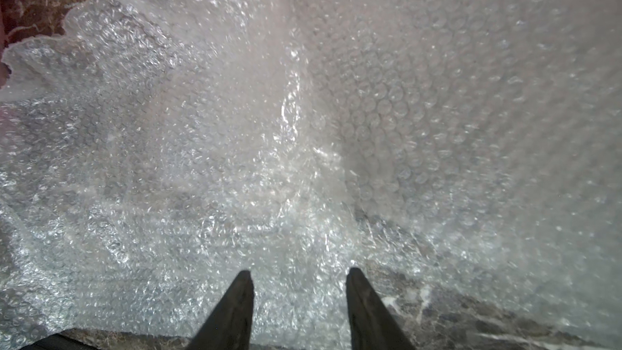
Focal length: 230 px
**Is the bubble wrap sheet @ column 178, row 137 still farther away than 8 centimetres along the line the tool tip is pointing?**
yep

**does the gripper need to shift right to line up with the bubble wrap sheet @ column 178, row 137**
nope

